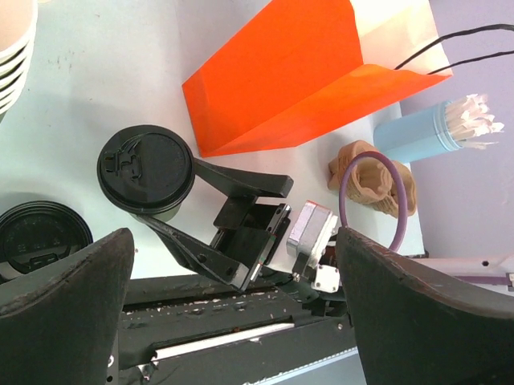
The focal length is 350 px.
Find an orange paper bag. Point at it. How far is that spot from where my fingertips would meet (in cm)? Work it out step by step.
Where the fingertips would meet: at (234, 235), depth ≈ 14.9 cm
Orange paper bag: at (300, 75), depth ≈ 33.8 cm
Forward = object depth - fingertip depth = 33.8 - 14.9 = 18.9 cm
Right of the fingertips ≈ 6.3 cm
Down from the fingertips ≈ -13.4 cm
Distance = √(forward² + right² + down²) = √(18.9² + 6.3² + (-13.4)²) = 24.0 cm
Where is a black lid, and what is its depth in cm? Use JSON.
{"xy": [38, 233], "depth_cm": 34.0}
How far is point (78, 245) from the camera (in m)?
0.361
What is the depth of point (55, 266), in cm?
10.1
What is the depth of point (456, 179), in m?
0.860
